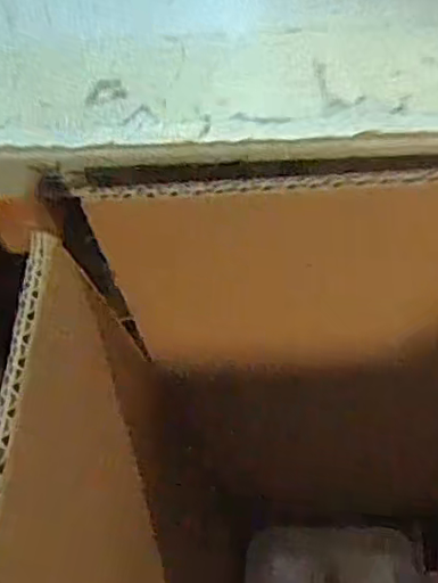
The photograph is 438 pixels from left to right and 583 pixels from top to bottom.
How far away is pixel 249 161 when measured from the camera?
9.62 inches

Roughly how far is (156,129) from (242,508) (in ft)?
1.238

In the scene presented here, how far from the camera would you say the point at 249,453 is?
1.822 ft

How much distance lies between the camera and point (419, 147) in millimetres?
234

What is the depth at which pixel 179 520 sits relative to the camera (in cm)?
54.8

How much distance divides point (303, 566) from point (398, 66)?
39.9cm

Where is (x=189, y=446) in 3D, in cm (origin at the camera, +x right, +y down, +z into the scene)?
(-2.1, 11.7, 55.7)

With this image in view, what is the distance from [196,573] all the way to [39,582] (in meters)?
0.159

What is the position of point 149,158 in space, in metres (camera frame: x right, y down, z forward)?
(-0.023, -0.045, 0.247)

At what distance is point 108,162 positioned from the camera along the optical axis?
25.0 centimetres

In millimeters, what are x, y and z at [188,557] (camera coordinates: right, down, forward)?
(-21, 194, 544)

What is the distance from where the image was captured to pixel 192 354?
1.054 feet

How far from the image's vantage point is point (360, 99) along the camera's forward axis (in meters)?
0.244

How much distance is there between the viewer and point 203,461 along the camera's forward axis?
55.6cm

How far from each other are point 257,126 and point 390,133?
0.147ft

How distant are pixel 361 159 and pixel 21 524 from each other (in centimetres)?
47.7

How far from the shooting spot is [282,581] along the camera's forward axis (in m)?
0.529
